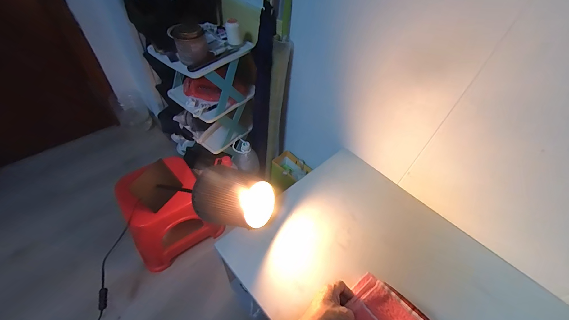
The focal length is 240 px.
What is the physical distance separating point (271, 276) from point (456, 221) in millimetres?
482

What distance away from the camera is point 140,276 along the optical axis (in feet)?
2.719

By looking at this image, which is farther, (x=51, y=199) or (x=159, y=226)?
(x=51, y=199)

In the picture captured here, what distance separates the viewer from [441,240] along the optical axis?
59.3cm

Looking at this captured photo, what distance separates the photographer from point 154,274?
85.4 centimetres

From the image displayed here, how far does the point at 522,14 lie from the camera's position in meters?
0.390

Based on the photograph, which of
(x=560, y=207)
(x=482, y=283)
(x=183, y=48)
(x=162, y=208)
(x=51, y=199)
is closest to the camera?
(x=560, y=207)

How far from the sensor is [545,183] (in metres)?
0.486

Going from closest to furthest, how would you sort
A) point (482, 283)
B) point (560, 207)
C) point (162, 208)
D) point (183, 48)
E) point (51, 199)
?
point (560, 207), point (482, 283), point (183, 48), point (162, 208), point (51, 199)

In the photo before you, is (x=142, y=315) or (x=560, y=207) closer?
(x=560, y=207)

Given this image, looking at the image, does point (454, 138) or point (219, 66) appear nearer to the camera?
point (454, 138)

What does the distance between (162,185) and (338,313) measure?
24.69 inches

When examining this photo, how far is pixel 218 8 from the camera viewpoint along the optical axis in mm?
847

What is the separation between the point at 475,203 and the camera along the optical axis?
571 millimetres

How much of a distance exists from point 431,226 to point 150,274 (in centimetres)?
90.5

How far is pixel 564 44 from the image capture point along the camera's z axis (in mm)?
406

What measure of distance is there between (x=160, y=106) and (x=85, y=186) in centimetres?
54.2

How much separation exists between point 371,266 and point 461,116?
1.256ft

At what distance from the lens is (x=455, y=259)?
0.568m

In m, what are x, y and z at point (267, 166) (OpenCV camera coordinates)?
(-0.071, 0.030, 1.031)

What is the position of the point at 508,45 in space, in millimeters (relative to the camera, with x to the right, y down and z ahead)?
(395, -202, 425)

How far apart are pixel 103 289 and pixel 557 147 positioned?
45.90 inches

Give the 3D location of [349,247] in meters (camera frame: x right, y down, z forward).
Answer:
(0.156, 0.210, 0.576)
